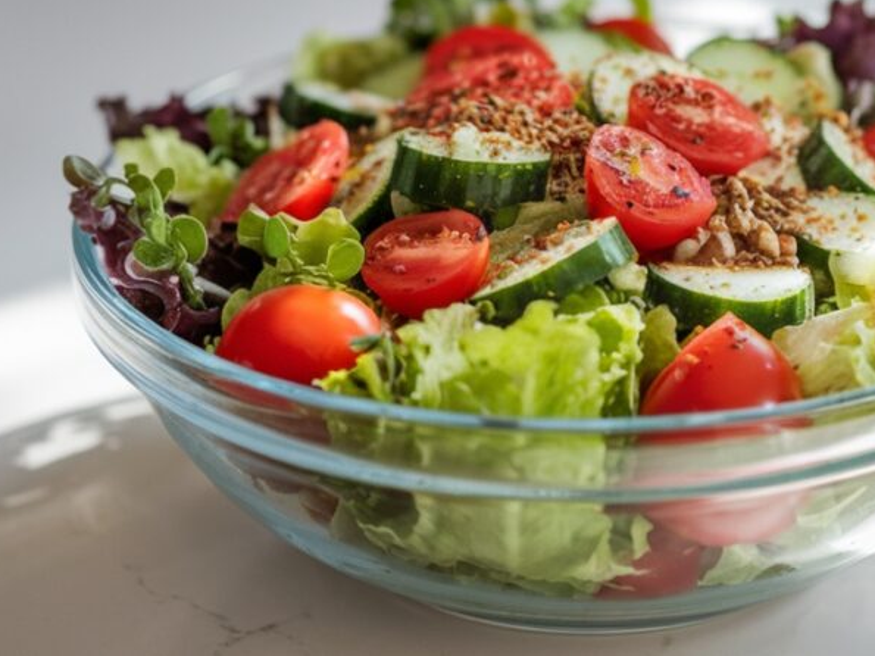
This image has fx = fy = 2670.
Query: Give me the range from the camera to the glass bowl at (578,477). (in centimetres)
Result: About 55.0cm.
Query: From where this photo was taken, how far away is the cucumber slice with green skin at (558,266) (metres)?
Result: Estimated at 0.598m.
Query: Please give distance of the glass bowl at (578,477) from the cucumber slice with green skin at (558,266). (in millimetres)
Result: My estimate is 64mm.
